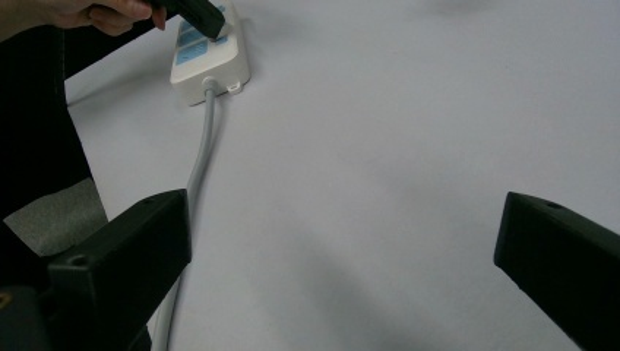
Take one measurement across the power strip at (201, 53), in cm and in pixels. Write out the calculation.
Real size ≈ 7.4 cm
Edge pixels: (173, 61), (243, 42)
Size in pixels = √((243 - 173)² + (61 - 42)²) = 73 px
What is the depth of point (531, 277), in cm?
7.5
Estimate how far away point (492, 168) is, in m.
0.166
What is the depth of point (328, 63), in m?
0.277
